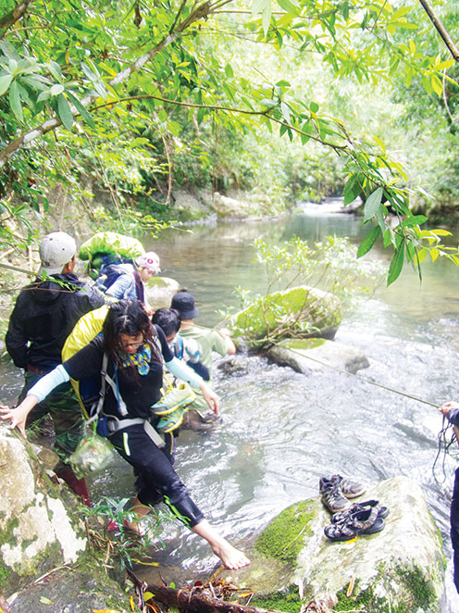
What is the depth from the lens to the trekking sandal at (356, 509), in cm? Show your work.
Edge pixels: (331, 516), (389, 510)
True span parallel to the image plane ≈ 34.0 cm
Span in pixels = √((389 − 331)² + (516 − 510)²) = 58 px
Focal length ≈ 520 px
Depth = focal length × true span / span in pixels = 520 × 34.0 / 58 = 304.8 cm
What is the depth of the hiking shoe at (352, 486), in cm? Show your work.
Edge pixels: (334, 477), (366, 488)
True span parallel to the image plane ≈ 22.3 cm
Span in pixels = √((366 − 334)² + (488 − 477)²) = 34 px
Depth = focal length × true span / span in pixels = 520 × 22.3 / 34 = 341.1 cm
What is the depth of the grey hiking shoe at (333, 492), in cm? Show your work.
Edge pixels: (323, 477), (336, 513)
True span parallel to the image plane ≈ 24.3 cm
Span in pixels = √((336 − 323)² + (513 − 477)²) = 38 px
Depth = focal length × true span / span in pixels = 520 × 24.3 / 38 = 332.5 cm
